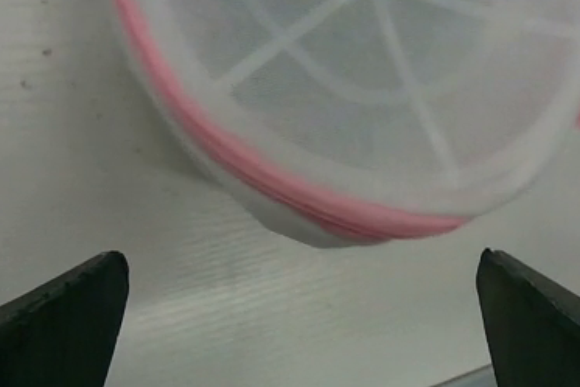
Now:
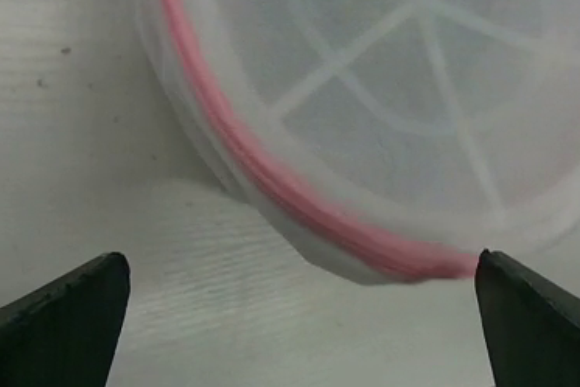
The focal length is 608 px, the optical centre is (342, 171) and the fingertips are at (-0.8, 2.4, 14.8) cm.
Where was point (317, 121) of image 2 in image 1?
[266, 93]
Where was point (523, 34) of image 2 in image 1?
[474, 3]
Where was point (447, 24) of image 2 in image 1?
out of view
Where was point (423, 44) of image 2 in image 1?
[374, 17]
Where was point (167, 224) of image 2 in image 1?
[153, 214]
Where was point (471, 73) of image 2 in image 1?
[424, 43]
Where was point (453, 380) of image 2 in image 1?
[449, 356]
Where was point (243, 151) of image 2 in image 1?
[192, 123]
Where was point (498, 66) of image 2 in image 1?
[450, 34]
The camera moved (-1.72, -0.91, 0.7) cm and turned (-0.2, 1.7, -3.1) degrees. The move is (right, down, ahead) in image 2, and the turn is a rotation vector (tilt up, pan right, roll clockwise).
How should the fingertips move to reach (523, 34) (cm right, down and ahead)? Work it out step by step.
Match in image 1: (474, 3)
Lens distortion: small
Corrected for the turn = (474, 3) rotated by (0.2, -1.7, 3.1) degrees = (464, 9)
Parallax in x = 464 − 523 = -59 px
Pixels from centre = 464 − 342 = 122 px
Depth = (focal length × move right − pixels from centre × move ahead) ÷ parallax = (608 × (-1.72) − 122 × 0.7) ÷ (-59) = (-1045.76 − 85.4) ÷ (-59) = -1131.16 ÷ (-59) = 19.2 cm
Right of the camera = (x − centre x) × depth ÷ focal length = (523 − 342) × 19.2 ÷ 608 = 5.7 cm
Down from the camera = (y − centre y) × depth ÷ focal length = (34 − 171) × 19.2 ÷ 608 = -4.3 cm
Offset = (right, down, depth) − fingertips = (5.7, -4.3, 19.2) − (-0.8, 2.4, 14.8) = (6.5, -6.7, 4.4) cm
Would the fingertips close on that exact spot? no
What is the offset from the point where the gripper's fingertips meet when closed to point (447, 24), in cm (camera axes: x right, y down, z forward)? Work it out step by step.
Match in image 1: out of view, so can't triangulate
Depth by eye ≈ 19.1 cm
Right of the camera = (x − centre x) × depth ÷ focal length = (447 − 342) × 19.1 ÷ 608 = 3.3 cm
Down from the camera = (y − centre y) × depth ÷ focal length = (24 − 171) × 19.1 ÷ 608 = -4.6 cm
Offset = (right, down, depth) − fingertips = (3.3, -4.6, 19.1) − (-0.8, 2.4, 14.8) = (4.1, -7.0, 4.3) cm
Would the fingertips close on that exact spot? no
